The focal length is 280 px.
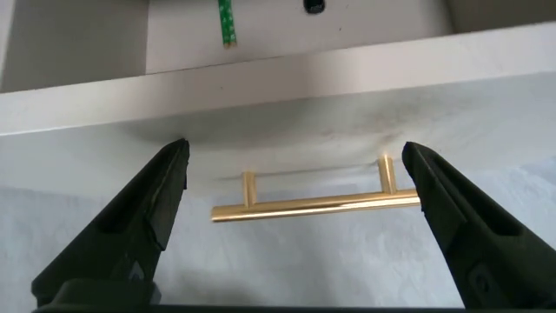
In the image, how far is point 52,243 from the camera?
27.64 inches

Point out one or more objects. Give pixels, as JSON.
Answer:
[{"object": "gold handle", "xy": [317, 206]}, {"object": "chopsticks", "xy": [225, 21]}]

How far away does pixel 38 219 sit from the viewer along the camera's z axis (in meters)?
0.721

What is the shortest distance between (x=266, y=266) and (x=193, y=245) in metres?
0.179

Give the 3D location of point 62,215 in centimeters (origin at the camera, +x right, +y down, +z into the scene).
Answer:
(-53.9, 15.5, 71.7)

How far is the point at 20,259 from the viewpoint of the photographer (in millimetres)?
702

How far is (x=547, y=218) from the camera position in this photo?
565mm

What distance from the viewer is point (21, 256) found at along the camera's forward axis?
70.3 centimetres

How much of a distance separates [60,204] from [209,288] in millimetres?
447

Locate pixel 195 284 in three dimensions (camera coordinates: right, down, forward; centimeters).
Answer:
(-18.1, 29.5, 64.1)

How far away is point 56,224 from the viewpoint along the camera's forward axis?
71.3cm

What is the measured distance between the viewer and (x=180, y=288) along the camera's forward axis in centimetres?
64.4

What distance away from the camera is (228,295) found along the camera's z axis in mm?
635
